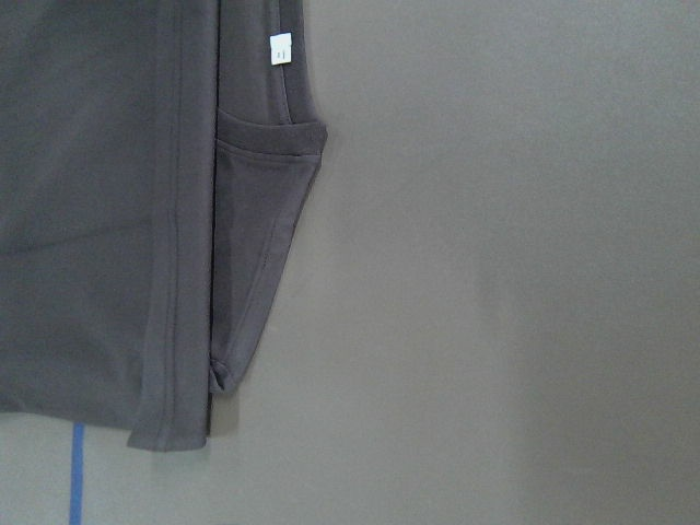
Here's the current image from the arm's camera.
<question>Is the point at (x=528, y=405) less than 100mm from the camera?</question>
<answer>No</answer>
<question>Where along the depth axis is the point at (x=83, y=28), counting from the camera, in mm? Leave out the unit.</question>
<answer>361</answer>
<question>depth of the point at (x=394, y=364)
(in mm) Leave out the unit.</question>
<answer>262</answer>
<question>How far back from the lens is the point at (x=562, y=433), in mm? Leave out the unit.</question>
<answer>232</answer>
<question>Work out how far the point at (x=39, y=224) is from the camera's viewpoint. (in mm) Leave out the unit.</question>
<answer>354</answer>
<question>Need depth of the point at (x=266, y=156) from the camera. (in mm) Leave out the unit.</question>
<answer>296</answer>
